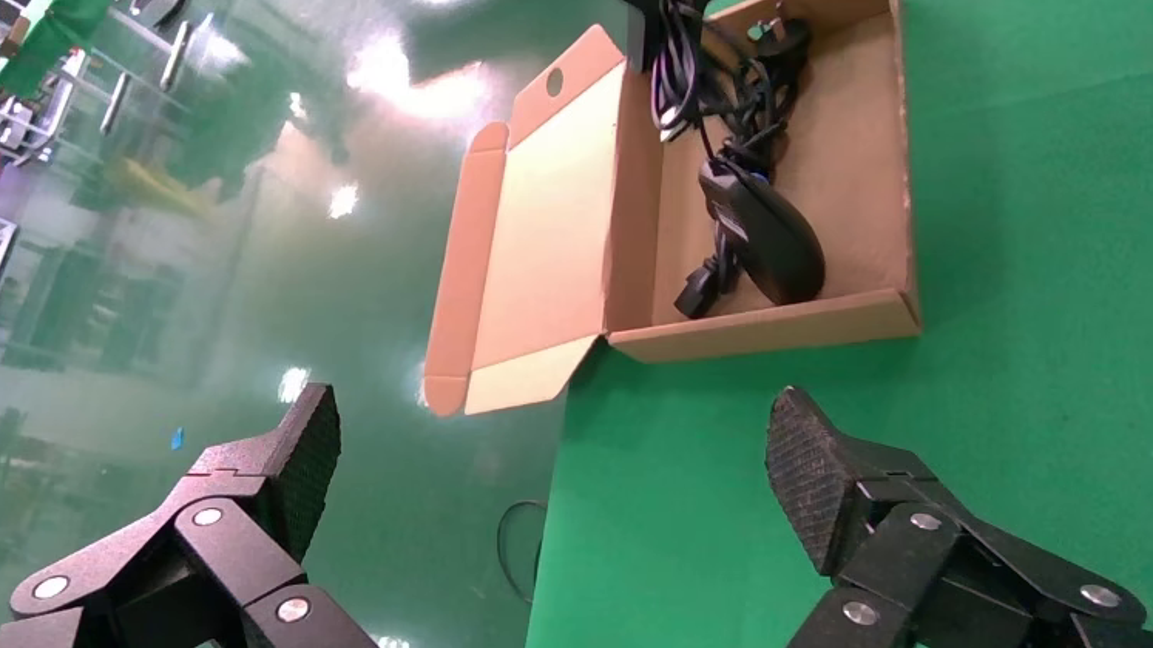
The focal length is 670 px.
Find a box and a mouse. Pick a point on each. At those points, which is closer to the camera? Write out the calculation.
Box: at (581, 221), depth ~ 55.4 cm
Mouse: at (772, 233), depth ~ 40.3 cm
Depths: 40.3 < 55.4
Closer: mouse
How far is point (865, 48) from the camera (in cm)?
45.0
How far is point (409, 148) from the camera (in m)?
2.01
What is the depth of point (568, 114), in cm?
60.2
